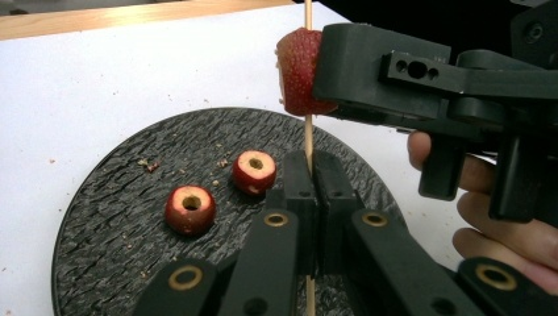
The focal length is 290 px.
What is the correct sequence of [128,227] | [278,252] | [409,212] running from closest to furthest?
[278,252]
[128,227]
[409,212]

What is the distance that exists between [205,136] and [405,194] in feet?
0.580

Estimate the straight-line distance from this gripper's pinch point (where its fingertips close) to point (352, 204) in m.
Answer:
0.039

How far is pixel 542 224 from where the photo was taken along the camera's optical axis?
0.384ft

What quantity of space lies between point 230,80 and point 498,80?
256 mm

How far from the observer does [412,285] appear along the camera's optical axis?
0.164 ft

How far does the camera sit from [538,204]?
0.120 metres

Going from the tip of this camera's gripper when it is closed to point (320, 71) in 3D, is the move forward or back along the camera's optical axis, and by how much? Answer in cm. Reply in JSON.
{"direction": "back", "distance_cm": 2.8}

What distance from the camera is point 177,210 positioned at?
0.164m

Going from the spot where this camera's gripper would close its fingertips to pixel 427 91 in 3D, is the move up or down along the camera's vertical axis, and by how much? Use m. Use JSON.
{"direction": "up", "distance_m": 0.030}

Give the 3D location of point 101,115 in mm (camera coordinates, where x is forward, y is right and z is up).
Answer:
(235, -147, 36)

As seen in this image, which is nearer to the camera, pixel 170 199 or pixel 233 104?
pixel 170 199

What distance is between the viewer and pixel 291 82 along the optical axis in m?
0.090

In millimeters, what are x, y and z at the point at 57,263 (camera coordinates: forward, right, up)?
(136, -107, -51)

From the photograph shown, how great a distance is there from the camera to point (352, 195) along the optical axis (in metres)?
0.076

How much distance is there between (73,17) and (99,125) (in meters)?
0.212

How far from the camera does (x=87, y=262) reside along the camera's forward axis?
0.142 metres

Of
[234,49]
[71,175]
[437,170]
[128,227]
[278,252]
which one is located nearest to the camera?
[278,252]

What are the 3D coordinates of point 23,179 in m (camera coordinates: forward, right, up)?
(0.184, -0.166, -0.014)

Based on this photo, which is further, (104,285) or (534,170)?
(104,285)

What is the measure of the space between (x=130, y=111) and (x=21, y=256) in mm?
131

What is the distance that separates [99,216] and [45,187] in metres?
0.057

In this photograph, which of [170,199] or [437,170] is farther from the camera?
[170,199]

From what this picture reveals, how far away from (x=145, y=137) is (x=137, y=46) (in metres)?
0.167

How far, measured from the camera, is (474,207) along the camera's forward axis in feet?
0.460

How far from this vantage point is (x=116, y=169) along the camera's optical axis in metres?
0.180

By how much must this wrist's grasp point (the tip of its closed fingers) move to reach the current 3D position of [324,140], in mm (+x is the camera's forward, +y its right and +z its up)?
(130, 29, 23)
